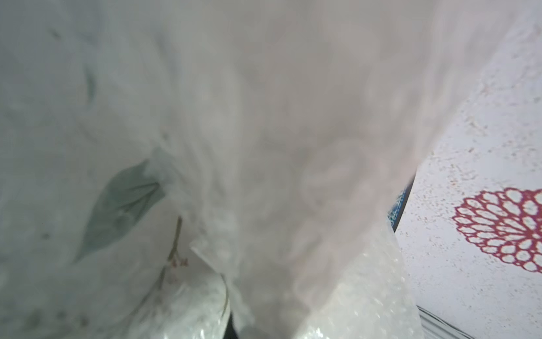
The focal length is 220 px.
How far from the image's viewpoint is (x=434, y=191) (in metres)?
0.36

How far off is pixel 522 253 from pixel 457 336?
1.149 feet

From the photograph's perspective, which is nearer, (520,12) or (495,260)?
(520,12)

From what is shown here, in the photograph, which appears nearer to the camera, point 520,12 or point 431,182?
point 520,12

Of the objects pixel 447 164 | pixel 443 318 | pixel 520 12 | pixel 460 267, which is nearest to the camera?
pixel 520 12

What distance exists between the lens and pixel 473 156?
28.9 cm

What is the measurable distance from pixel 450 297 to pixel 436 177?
1.086 ft

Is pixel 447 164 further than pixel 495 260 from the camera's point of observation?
No

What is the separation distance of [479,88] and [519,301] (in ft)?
1.28

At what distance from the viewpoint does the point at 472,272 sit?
1.361ft

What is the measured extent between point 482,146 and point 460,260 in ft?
0.82

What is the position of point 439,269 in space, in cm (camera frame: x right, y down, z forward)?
(34.7, 19.3, 46.1)

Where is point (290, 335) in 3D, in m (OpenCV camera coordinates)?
(0.006, 0.048, 0.067)

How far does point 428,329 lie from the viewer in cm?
57.5

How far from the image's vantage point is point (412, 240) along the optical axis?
45.7cm

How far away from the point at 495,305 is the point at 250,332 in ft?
1.97

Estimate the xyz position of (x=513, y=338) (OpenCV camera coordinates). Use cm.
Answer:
(49.0, 31.9, 45.5)

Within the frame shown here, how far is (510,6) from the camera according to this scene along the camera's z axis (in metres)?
0.20

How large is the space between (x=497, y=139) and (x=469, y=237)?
0.624ft

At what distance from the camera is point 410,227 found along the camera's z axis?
438mm

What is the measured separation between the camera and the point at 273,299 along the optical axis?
3.69 inches

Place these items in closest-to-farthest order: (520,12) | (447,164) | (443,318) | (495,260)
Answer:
(520,12)
(447,164)
(495,260)
(443,318)

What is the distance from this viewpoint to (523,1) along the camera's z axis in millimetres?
191
